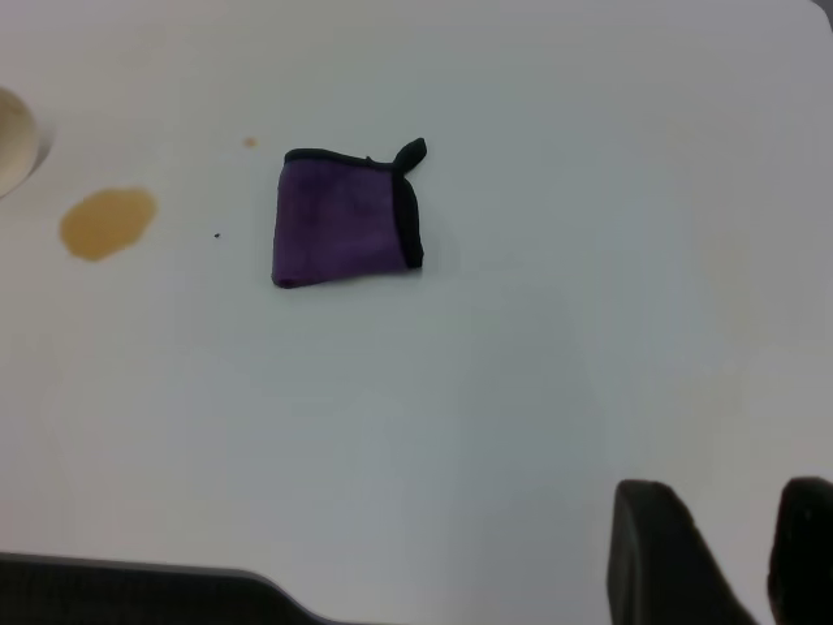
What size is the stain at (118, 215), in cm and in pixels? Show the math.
Real size ≈ 7.2 cm
Edge pixels: (63, 244), (154, 198)
Size in the image = √((154 − 63)² + (244 − 198)²) = 102 px
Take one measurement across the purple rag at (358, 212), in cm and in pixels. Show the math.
Real size ≈ 10.3 cm
Edge pixels: (276, 220), (416, 208)
Size in the image = √((416 − 276)² + (220 − 208)²) = 141 px
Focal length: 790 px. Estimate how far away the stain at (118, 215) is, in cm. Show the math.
Distance = focal length × real size ÷ size in the image = 790 × 7.2 ÷ 102 = 55.8 cm
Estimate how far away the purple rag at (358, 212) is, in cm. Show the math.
Distance = focal length × real size ÷ size in the image = 790 × 10.3 ÷ 141 = 57.7 cm
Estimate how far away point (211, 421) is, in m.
0.509
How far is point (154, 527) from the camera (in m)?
0.475
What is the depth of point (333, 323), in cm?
54.6
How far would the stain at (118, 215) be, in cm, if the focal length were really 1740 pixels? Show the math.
Distance = focal length × real size ÷ size in the image = 1740 × 7.2 ÷ 102 = 122.8 cm
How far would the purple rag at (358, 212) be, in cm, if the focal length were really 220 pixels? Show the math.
Distance = focal length × real size ÷ size in the image = 220 × 10.3 ÷ 141 = 16.1 cm
